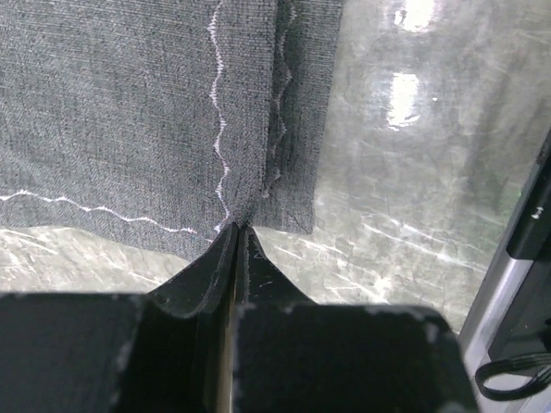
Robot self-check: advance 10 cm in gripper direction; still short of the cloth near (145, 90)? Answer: Nope.
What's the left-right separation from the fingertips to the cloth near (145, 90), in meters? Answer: 0.041 to the left
